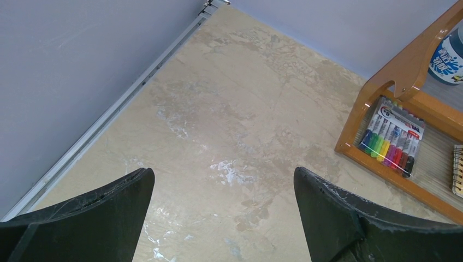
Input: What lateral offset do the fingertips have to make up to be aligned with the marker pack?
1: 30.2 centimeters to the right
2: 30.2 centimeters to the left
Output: 1: 30.2 centimeters to the right
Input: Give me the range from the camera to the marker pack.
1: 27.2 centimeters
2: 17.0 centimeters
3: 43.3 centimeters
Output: 3: 43.3 centimeters
